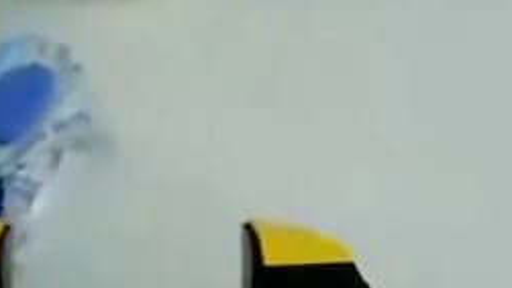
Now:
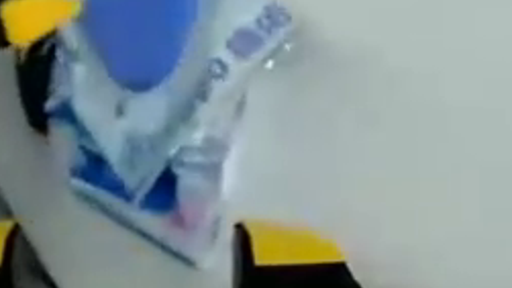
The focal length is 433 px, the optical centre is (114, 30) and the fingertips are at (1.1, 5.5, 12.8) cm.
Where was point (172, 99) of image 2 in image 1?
[14, 150]
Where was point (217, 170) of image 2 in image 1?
[31, 196]
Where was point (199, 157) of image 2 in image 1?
[20, 185]
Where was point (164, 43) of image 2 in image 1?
[24, 121]
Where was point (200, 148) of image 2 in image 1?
[22, 179]
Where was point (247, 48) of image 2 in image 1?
[60, 128]
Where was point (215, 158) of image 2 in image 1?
[31, 188]
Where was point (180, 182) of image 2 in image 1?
[5, 199]
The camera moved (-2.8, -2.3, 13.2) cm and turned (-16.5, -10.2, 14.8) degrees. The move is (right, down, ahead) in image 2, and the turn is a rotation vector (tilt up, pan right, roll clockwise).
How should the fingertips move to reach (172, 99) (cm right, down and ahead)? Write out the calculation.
Match in image 1: (14, 150)
Lens distortion: too large to triangulate
Estimated depth ≈ 17.8 cm
Right of the camera = (x − centre x) × depth / focal length = (172 − 114) × 17.8 / 433 = 2.4 cm
Down from the camera = (y − centre y) × depth / focal length = (99 − 30) × 17.8 / 433 = 2.8 cm
Offset = (right, down, depth) − fingertips = (2.4, 2.8, 17.8) − (1.1, 5.5, 12.8) = (1.3, -2.7, 5.0) cm
Between the fingers? no
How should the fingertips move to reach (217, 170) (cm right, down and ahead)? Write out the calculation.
Match in image 1: (31, 196)
Lens distortion: too large to triangulate
Estimated depth ≈ 16.9 cm
Right of the camera ≈ 4.2 cm
Down from the camera ≈ 5.8 cm
Offset = (right, down, depth) − fingertips = (4.2, 5.8, 16.9) − (1.1, 5.5, 12.8) = (3.1, 0.3, 4.1) cm
Between the fingers? no
